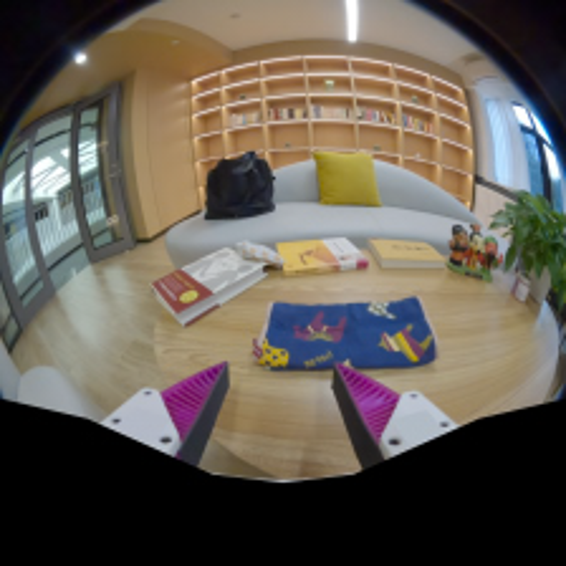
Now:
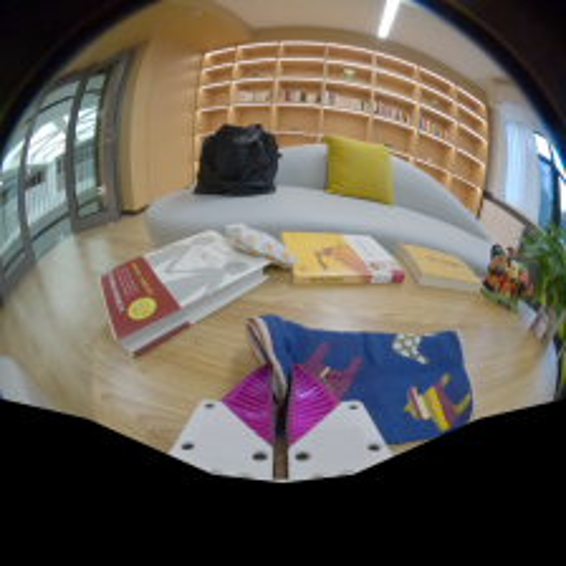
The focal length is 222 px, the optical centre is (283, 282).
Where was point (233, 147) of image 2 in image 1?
[233, 177]
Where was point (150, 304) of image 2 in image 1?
[193, 293]
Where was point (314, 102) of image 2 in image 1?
[302, 116]
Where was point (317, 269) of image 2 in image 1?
[299, 265]
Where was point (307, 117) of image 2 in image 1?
[297, 132]
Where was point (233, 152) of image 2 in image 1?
[234, 181]
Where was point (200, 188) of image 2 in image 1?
[210, 214]
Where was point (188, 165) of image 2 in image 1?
[193, 191]
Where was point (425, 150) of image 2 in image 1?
[413, 146]
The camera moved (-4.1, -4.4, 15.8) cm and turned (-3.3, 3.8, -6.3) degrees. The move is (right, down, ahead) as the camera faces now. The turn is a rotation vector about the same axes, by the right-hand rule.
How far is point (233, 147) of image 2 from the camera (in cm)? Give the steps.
Same point in image 1: (233, 177)
Lens distortion: too large to triangulate
Depth ≈ 73.0 cm
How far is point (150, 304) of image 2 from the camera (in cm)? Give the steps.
Same point in image 1: (193, 293)
Lens distortion: too large to triangulate
Depth ≈ 21.1 cm
